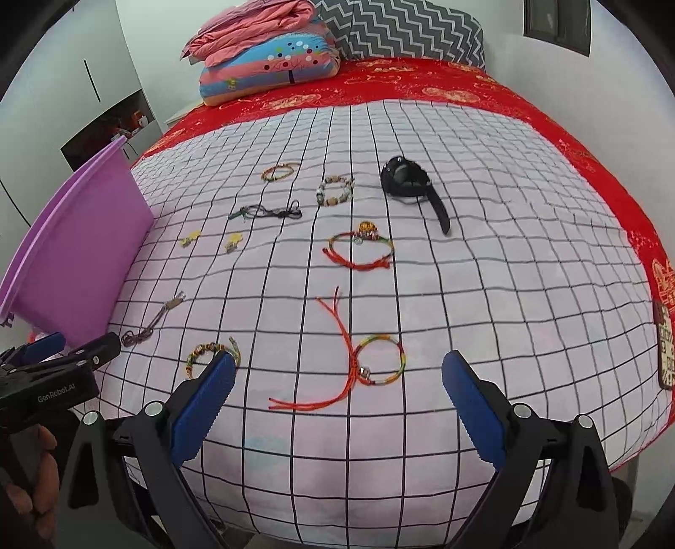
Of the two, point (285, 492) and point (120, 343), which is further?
point (120, 343)

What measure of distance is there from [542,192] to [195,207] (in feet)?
2.004

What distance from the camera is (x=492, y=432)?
6.1 cm

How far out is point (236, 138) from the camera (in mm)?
563

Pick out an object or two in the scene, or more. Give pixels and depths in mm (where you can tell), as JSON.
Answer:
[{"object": "grid-checked white bedsheet", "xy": [485, 275], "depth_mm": 255}, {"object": "red-corded multicoloured woven bracelet", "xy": [378, 359]}]

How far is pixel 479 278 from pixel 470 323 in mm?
56

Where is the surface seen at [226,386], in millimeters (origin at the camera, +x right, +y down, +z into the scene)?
(-48, 42, 97)

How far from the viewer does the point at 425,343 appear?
0.748ft

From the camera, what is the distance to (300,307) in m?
0.264

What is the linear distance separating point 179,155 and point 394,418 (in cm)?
83.4

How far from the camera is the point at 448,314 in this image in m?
0.239

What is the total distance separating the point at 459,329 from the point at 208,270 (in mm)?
307

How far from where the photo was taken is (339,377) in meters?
0.221

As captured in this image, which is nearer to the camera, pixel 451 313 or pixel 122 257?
pixel 451 313

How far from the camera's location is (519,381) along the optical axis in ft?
0.619

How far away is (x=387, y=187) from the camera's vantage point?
33.8 cm

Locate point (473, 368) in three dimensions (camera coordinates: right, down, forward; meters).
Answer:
(0.122, 0.073, 0.205)

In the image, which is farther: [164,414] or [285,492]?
[285,492]
